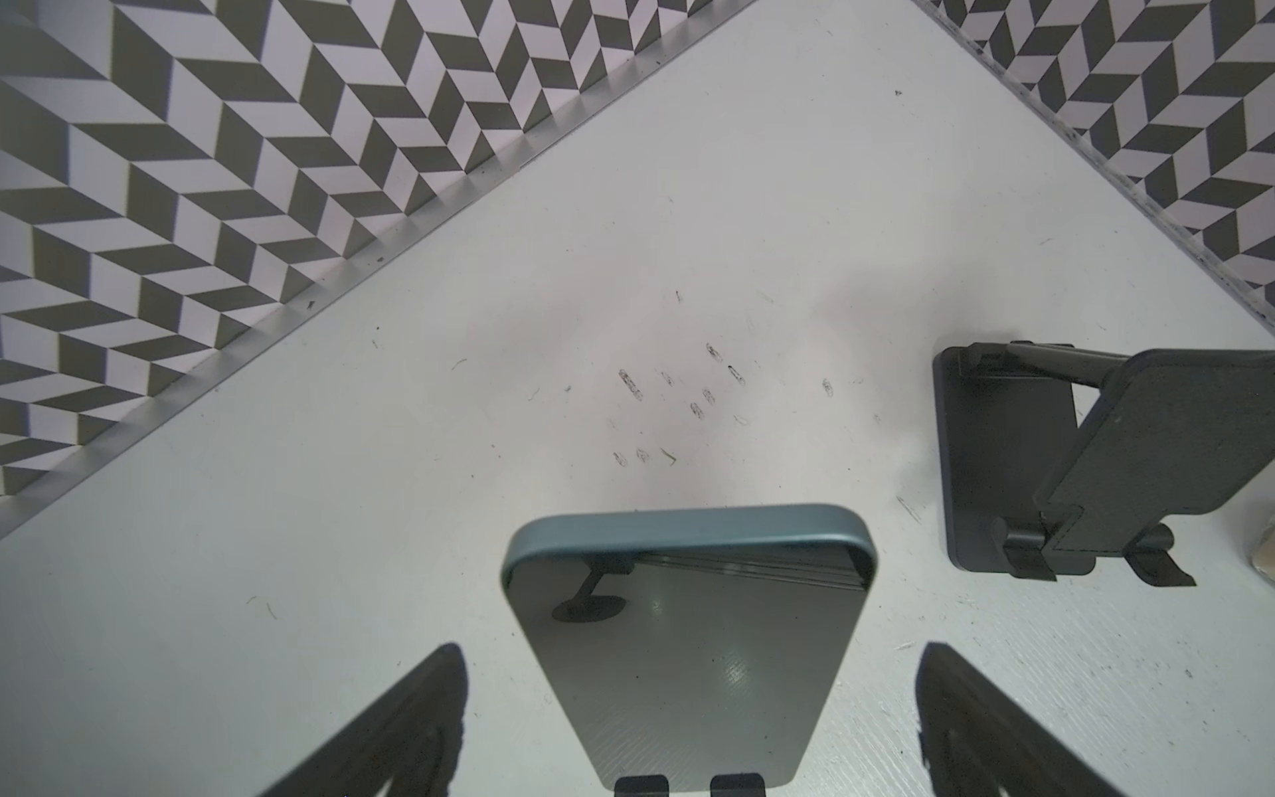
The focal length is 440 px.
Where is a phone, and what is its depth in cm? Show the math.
Pixel: (688, 616)
Opposite edges: (536, 657), (848, 643)
Size in pixels = sqrt((848 - 536)^2 + (657 - 643)^2) = 312 px
Actual size: about 6.9 cm
Depth = focal length * actual size / size in pixels = 440 * 6.9 / 312 = 9.7 cm
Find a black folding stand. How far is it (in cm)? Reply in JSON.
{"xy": [1056, 493], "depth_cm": 16.8}
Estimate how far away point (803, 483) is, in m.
0.246
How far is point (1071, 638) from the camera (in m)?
0.222
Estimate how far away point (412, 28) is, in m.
0.238
